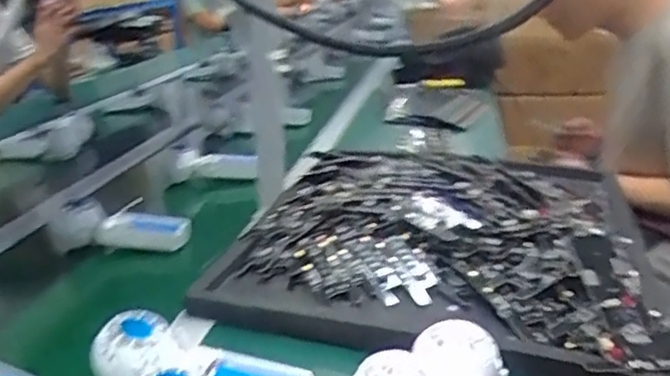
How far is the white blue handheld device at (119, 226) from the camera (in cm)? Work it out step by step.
Endpoints: (47, 225), (191, 224)
Actual size ≈ 18.8 cm
Size in pixels = √((191 − 47)² + (225 − 224)²) = 144 px
Focal length ≈ 630 px
Distance from the camera = focal length × actual size ÷ size in pixels = 630 × 18.8 ÷ 144 = 82.2 cm
